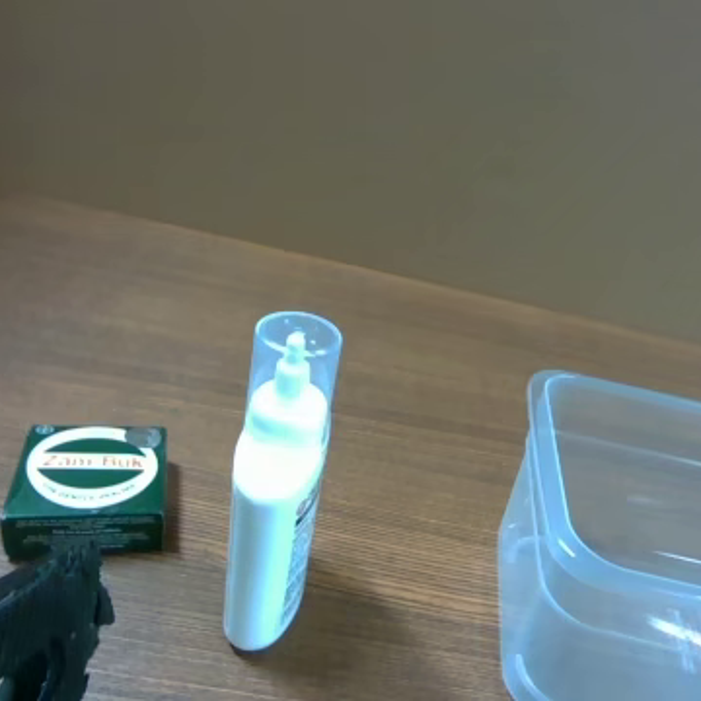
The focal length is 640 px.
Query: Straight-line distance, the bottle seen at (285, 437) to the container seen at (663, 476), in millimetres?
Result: about 212 mm
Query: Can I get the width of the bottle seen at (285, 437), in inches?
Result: about 1.1 in
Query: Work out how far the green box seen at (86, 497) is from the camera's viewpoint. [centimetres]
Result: about 27.5 cm
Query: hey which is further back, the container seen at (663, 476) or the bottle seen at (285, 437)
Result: the container
